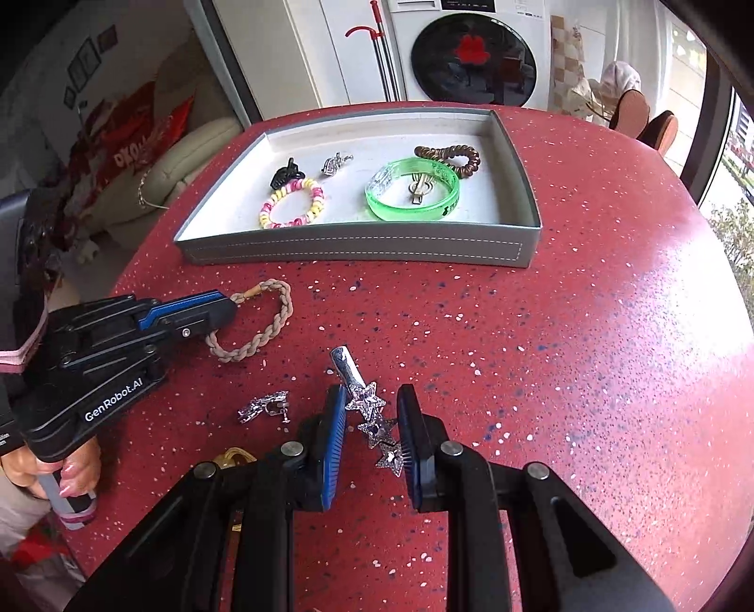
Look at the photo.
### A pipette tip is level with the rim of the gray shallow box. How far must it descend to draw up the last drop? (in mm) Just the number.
32

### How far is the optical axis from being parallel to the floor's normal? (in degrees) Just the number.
34

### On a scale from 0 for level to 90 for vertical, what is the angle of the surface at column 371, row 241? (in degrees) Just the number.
87

